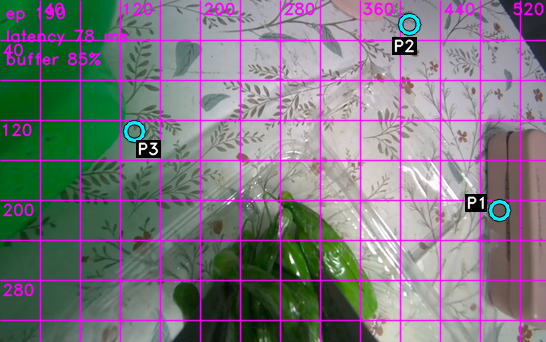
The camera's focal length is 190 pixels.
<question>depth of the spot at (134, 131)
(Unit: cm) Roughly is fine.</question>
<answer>about 13 centimeters</answer>
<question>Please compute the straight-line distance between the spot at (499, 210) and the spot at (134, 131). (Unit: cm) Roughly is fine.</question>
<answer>about 32 centimeters</answer>
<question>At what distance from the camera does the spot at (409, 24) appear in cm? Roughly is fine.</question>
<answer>about 21 centimeters</answer>
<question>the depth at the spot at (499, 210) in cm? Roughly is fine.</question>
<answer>about 18 centimeters</answer>
